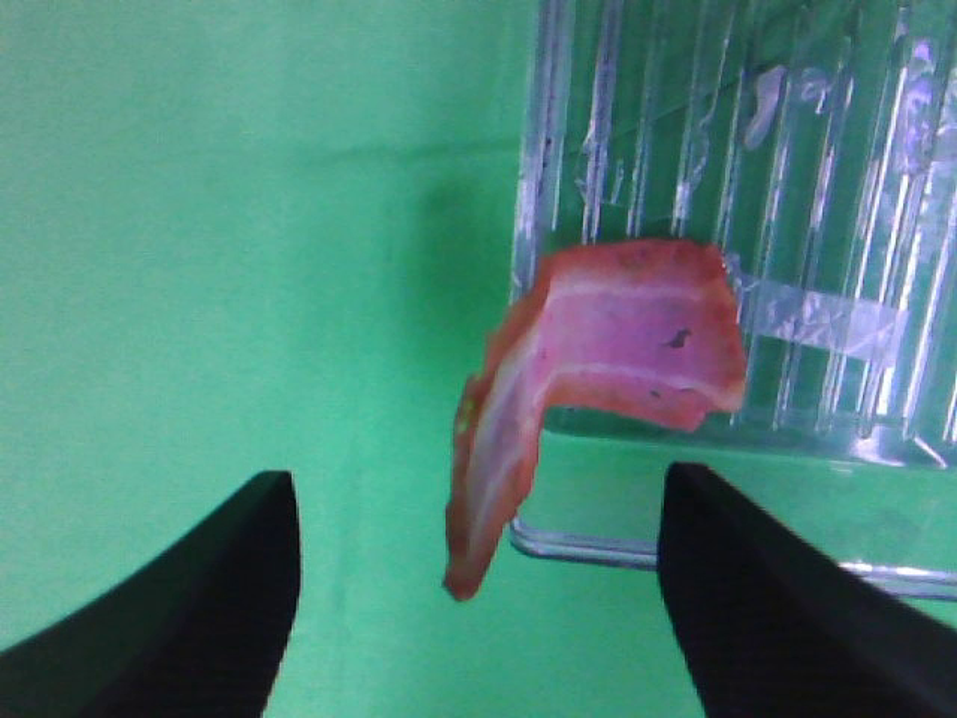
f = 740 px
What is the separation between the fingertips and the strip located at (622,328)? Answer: 8.4 centimeters
